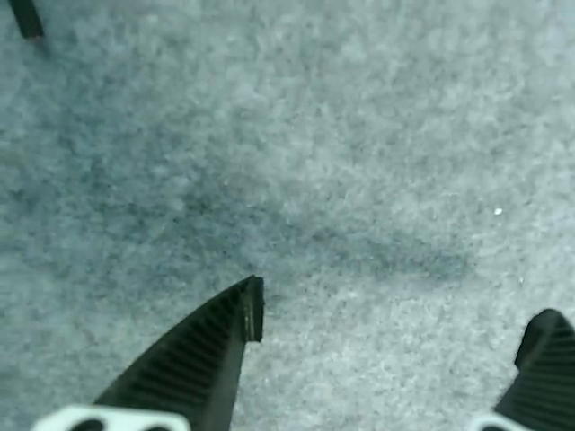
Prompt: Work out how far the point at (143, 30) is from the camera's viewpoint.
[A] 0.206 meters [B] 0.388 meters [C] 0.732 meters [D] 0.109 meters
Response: [D]

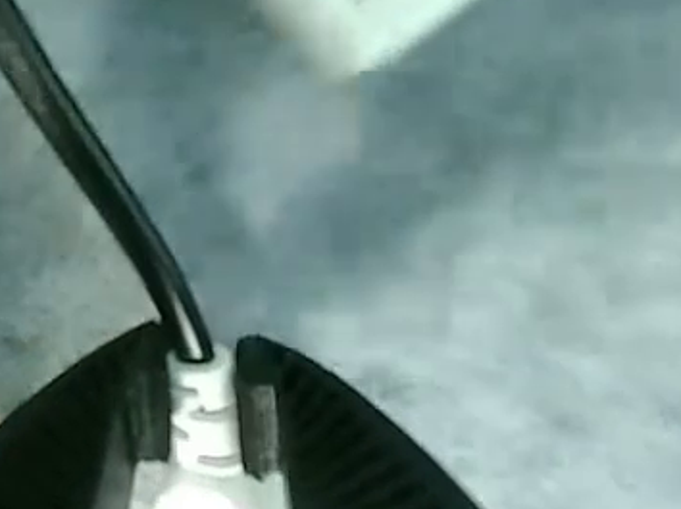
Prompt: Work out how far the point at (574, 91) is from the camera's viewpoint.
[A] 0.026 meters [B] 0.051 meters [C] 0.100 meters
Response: [C]

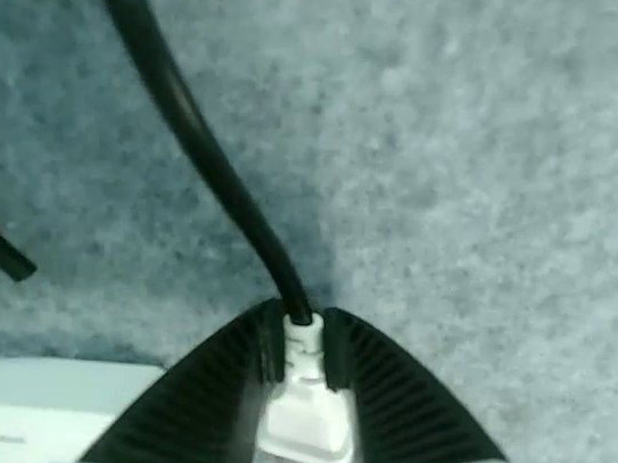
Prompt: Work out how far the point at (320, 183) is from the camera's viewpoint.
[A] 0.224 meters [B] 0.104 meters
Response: [B]

